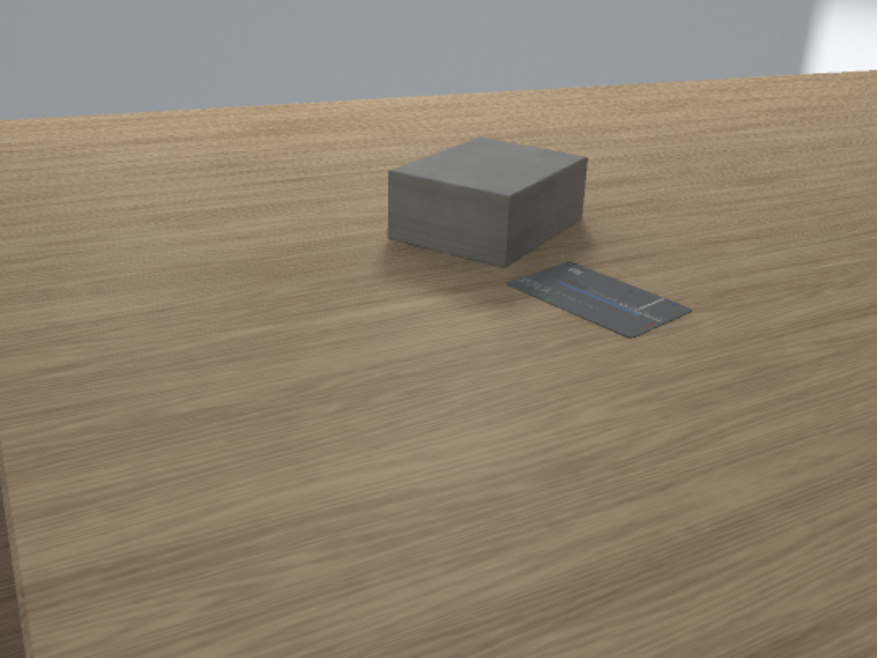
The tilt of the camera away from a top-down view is 64 deg.
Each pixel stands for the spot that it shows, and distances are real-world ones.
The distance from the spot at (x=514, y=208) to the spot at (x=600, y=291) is 67 millimeters.
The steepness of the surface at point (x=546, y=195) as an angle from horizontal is 90 deg.
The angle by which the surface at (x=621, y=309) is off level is 0 deg.
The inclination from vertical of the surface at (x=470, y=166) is 90 deg.
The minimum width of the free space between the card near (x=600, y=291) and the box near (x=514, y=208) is 15 millimeters.
